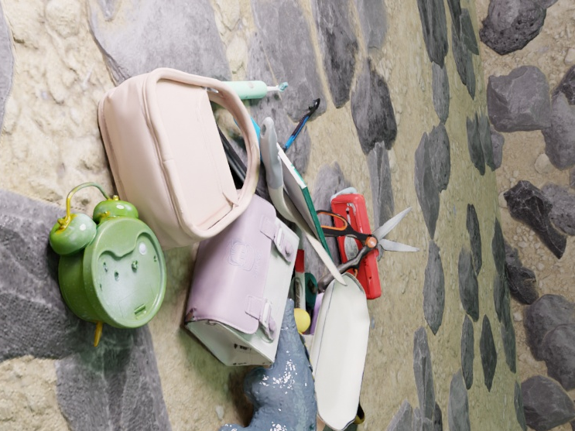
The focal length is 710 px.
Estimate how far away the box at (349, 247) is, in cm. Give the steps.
Opposite edges: (340, 191), (372, 299)
Real size across the view ≈ 21.5 cm
Size in pixels = sqrt((372 - 340)^2 + (299 - 191)^2) = 113 px
Distance = focal length * real size / size in pixels = 710 * 21.5 / 113 = 135.1 cm
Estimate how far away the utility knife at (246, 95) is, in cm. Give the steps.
Opposite edges: (223, 81), (259, 138)
Real size across the view ≈ 9.7 cm
Size in pixels = sqrt((259 - 223)^2 + (138 - 81)^2) = 67 px
Distance = focal length * real size / size in pixels = 710 * 9.7 / 67 = 102.8 cm
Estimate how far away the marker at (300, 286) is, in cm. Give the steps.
Opposite edges: (297, 250), (304, 332)
Real size across the view ≈ 13.4 cm
Size in pixels = sqrt((304 - 297)^2 + (332 - 250)^2) = 82 px
Distance = focal length * real size / size in pixels = 710 * 13.4 / 82 = 116.0 cm
